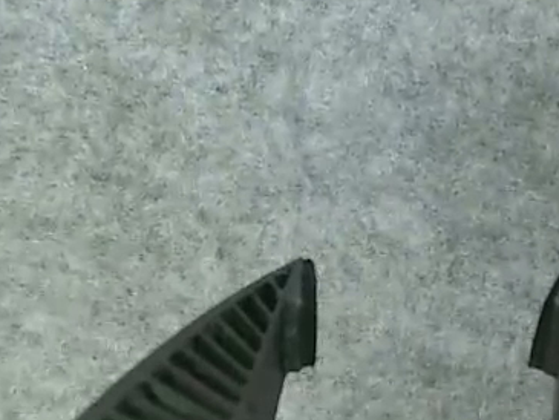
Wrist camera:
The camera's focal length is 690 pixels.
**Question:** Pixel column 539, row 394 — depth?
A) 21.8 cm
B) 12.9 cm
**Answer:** A) 21.8 cm

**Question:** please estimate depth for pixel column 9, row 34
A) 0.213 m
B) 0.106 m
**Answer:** A) 0.213 m

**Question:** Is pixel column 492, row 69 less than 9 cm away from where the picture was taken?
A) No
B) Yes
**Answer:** A) No

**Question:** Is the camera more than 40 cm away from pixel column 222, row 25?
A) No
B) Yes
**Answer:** A) No

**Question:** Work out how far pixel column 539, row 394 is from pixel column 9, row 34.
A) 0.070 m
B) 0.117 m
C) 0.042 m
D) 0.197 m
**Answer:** D) 0.197 m

